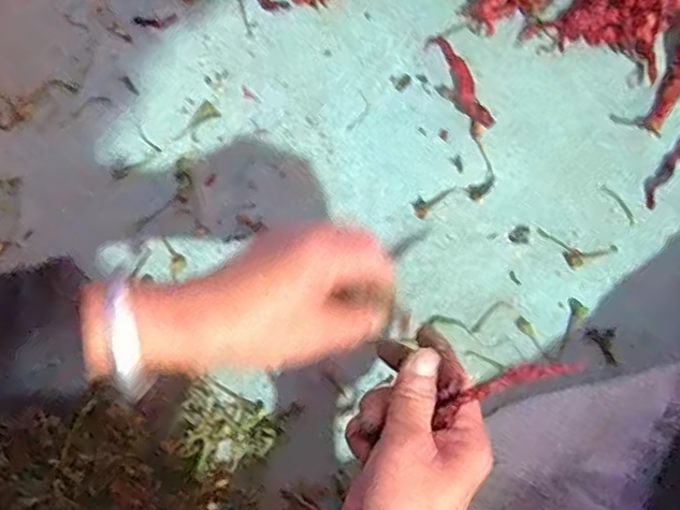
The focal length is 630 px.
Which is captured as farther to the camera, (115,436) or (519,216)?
(519,216)

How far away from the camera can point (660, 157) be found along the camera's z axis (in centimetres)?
49.6

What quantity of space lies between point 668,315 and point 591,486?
0.143m

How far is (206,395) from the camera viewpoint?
0.449m

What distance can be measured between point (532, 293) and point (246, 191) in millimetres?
232

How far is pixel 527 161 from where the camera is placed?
0.494 m

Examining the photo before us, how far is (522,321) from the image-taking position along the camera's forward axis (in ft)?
1.534

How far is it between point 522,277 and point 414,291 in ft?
0.276

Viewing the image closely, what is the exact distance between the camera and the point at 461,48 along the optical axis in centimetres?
51.5

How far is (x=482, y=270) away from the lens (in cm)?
47.7

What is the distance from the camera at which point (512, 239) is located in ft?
1.582

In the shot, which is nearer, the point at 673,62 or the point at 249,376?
the point at 249,376

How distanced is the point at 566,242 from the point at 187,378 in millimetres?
301

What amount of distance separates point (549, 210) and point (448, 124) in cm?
10.5

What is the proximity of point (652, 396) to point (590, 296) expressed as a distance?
81 mm

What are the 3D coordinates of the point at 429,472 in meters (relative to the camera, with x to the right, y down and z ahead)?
(0.043, 0.104, 0.300)

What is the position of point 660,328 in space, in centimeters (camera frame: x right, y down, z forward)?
(23.6, 5.4, 46.0)

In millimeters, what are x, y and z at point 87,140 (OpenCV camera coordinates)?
(-199, -91, 496)

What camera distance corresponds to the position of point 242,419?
0.446m

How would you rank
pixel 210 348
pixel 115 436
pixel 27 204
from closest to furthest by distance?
pixel 210 348
pixel 115 436
pixel 27 204

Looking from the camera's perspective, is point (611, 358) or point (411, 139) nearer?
point (611, 358)

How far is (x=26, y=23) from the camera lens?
51.8 centimetres

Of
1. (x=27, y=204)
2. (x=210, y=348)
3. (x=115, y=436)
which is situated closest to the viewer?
(x=210, y=348)
